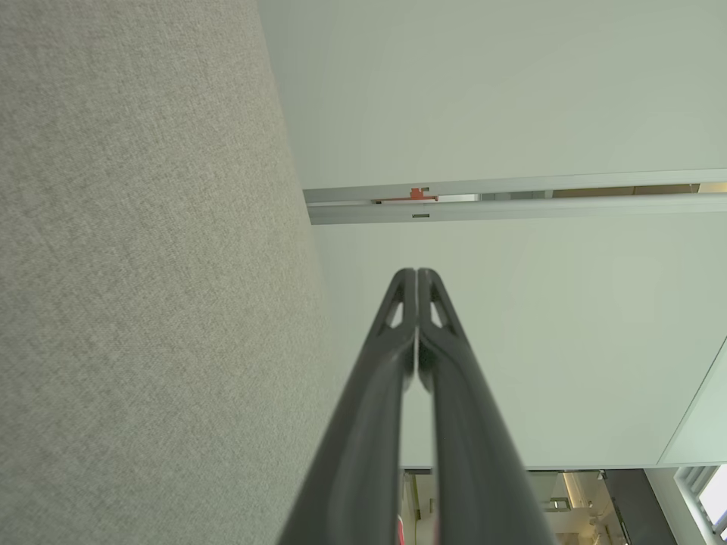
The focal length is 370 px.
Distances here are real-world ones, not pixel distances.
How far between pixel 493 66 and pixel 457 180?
20.4 centimetres

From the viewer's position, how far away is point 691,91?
533mm

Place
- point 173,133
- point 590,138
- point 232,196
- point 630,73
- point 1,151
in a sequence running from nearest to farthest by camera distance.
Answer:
point 1,151 → point 173,133 → point 232,196 → point 630,73 → point 590,138

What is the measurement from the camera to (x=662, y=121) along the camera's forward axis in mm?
567

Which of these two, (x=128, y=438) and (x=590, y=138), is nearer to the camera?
(x=128, y=438)

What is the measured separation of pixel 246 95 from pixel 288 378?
0.791ft

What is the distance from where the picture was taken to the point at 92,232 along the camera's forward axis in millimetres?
167

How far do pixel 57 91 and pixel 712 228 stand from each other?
37.77 inches

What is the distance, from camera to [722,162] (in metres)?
0.582

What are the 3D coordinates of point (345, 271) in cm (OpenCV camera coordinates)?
(-3.8, -0.4, 84.1)

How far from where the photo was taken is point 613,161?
62.1cm

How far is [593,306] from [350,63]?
721mm

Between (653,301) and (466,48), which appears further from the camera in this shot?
(653,301)

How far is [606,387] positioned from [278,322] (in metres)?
0.961

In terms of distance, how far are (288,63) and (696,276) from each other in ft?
3.031

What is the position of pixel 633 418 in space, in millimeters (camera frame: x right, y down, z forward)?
(755, 414, 953)

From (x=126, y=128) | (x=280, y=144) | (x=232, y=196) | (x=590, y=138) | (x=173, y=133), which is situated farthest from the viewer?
(x=590, y=138)

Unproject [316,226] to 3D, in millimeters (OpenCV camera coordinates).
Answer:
(-96, -98, 793)

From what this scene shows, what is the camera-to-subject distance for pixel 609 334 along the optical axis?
823 mm

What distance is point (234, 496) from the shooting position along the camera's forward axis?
262mm

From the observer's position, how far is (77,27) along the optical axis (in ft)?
0.517

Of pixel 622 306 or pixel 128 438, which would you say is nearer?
pixel 128 438

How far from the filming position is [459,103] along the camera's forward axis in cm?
61.8
